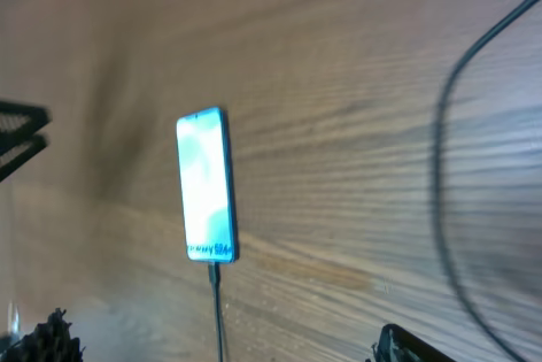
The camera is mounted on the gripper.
I need to center on the phone at column 204, row 164. Shift left or right? Tell me briefly.
Should be left.
If the gripper moves 400 millimetres in the direction it points, is it still short of the phone at column 204, row 164, or not? (yes/no)
no
